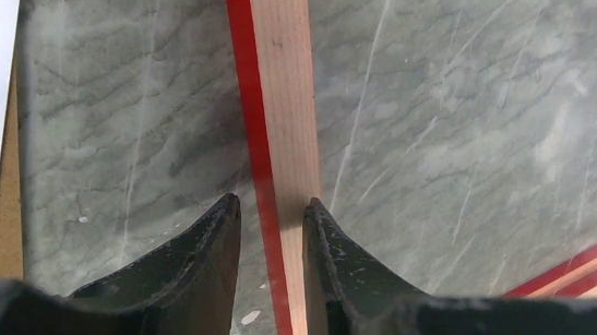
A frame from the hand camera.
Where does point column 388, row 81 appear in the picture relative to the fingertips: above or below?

above

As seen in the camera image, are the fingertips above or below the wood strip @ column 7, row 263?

above

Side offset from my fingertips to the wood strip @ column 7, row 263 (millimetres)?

left: 75

